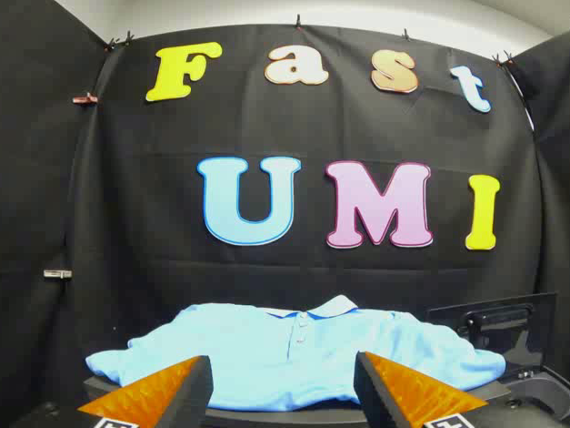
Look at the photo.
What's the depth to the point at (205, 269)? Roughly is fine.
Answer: 89 centimeters.
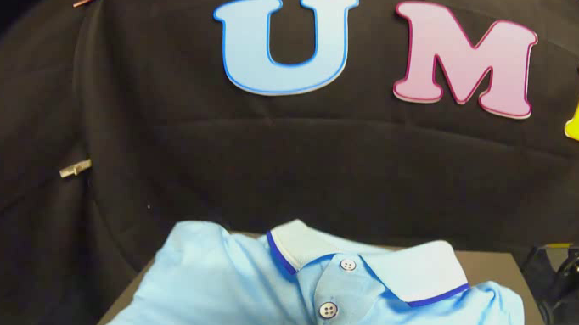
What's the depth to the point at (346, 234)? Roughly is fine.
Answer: 72 centimeters.
